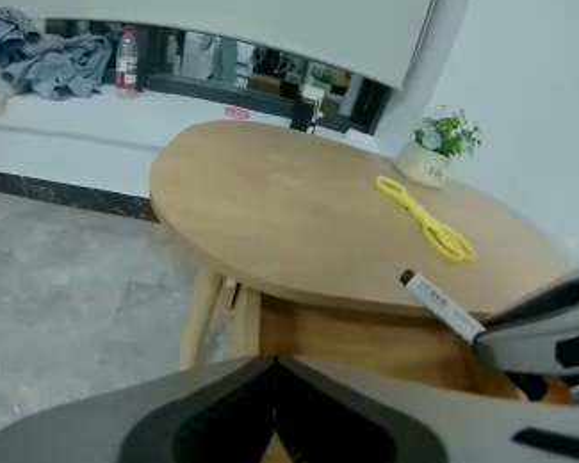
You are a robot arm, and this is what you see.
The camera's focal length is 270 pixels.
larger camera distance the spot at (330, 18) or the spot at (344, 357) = spot at (330, 18)
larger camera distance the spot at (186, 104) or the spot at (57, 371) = spot at (186, 104)
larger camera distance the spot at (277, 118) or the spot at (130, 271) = spot at (277, 118)
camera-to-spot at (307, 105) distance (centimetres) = 77.2
